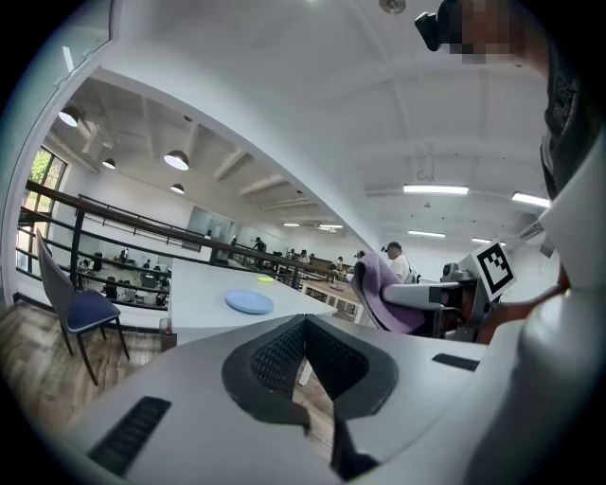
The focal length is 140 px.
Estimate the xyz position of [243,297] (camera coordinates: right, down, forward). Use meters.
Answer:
(-0.338, 0.310, 0.766)

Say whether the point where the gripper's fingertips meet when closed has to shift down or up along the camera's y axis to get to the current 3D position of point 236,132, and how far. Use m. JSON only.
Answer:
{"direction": "up", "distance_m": 1.395}

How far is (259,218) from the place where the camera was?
25.929 feet

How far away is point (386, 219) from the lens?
5771 millimetres

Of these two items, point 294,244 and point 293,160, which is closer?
point 293,160

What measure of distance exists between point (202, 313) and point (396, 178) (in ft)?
15.631

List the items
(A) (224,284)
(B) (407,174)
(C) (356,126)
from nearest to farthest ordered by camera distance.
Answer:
(A) (224,284) < (C) (356,126) < (B) (407,174)

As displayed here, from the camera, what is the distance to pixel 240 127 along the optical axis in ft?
4.564

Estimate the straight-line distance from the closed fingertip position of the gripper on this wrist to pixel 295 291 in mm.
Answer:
1307

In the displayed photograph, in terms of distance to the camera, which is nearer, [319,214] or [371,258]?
[371,258]

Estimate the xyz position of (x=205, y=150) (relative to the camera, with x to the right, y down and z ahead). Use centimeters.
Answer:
(-350.5, -343.6, 407.7)

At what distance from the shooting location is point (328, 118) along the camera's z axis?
2.417 meters

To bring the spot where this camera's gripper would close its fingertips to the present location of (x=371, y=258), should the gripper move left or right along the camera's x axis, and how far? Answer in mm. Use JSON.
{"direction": "right", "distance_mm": 79}

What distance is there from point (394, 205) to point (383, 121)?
3236 millimetres

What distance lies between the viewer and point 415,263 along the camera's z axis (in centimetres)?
557.3

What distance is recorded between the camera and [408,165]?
281.9cm

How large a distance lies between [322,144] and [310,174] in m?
0.912

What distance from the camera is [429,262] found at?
17.257 ft

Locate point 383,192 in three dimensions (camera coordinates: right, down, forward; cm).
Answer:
(260.6, -167.2, 413.3)

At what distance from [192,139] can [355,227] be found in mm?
5970

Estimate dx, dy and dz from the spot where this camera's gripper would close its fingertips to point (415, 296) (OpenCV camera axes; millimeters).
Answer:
(121, 6, 24)

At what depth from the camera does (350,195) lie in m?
3.759

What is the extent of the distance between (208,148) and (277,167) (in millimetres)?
4211

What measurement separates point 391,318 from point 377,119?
346.3 cm

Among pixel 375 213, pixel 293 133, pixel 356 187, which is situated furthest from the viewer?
pixel 375 213

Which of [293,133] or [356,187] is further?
[356,187]

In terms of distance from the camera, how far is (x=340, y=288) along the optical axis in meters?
2.336
